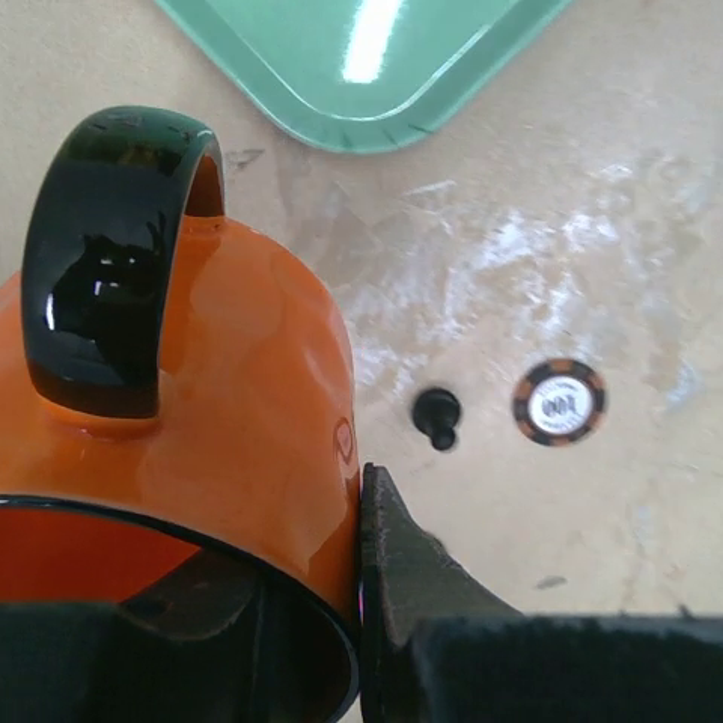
Operator: Imagine looking back at the camera from the far side of the scene. Would the orange-and-black chip seen at <559, 398> be on your left or right compared to the black knob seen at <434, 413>?
Robot: Left
Operator: If the picture were gradually cropped from its left side, which of the orange-and-black chip seen at <559, 398> or the black knob would survive longer?
Robot: The orange-and-black chip
Operator: True or false: the black knob is not smaller than the orange-and-black chip seen at <559, 398> in real life?
Robot: False
Operator: Which of the black knob or the orange-and-black chip seen at <559, 398> would throw a shadow covering more area if both stood equally far from a single light?
Robot: The orange-and-black chip
